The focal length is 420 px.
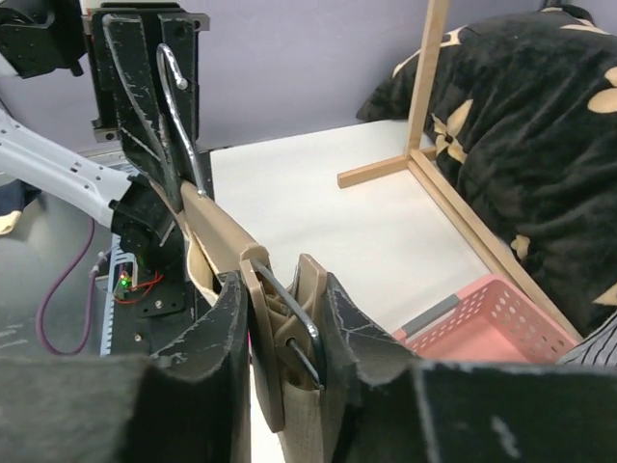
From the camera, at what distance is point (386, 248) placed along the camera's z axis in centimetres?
64.1

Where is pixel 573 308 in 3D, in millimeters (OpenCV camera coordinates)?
(302, 88, 483)

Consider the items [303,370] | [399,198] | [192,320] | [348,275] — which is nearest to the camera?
[303,370]

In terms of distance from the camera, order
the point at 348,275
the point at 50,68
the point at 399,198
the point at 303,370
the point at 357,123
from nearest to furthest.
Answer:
the point at 303,370
the point at 50,68
the point at 348,275
the point at 399,198
the point at 357,123

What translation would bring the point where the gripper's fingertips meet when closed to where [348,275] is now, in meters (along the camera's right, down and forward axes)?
(0.065, 0.047, 0.464)

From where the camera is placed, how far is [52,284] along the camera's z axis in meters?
0.622

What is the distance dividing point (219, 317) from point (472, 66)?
65.9 cm

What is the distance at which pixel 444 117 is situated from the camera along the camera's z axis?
0.690 metres

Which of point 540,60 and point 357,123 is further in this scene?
point 357,123

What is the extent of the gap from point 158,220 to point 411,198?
40.5cm

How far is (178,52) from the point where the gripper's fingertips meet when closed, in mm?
192

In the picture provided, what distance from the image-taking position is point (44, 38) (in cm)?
32.6

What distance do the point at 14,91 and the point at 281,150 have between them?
47.8cm

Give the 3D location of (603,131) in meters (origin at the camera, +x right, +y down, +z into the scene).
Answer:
(0.346, -0.117, 0.498)

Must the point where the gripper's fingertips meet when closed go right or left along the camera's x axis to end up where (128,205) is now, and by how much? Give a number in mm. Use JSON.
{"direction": "left", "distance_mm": 222}

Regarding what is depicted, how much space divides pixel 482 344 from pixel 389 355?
0.516 m

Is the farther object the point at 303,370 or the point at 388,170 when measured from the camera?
the point at 388,170

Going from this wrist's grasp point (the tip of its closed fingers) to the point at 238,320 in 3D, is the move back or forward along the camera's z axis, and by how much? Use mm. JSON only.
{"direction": "back", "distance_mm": 53}

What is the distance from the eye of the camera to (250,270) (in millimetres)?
142

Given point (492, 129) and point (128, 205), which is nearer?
point (128, 205)

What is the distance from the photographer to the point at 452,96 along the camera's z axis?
66.4cm

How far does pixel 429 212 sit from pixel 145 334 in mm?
468

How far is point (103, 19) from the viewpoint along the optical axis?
0.790 ft

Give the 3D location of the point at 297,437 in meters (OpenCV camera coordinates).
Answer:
(-0.003, 0.062, 0.125)

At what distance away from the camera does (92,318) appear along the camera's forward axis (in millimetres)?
581

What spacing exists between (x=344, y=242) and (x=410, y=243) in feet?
0.328

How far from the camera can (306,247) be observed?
64.9cm
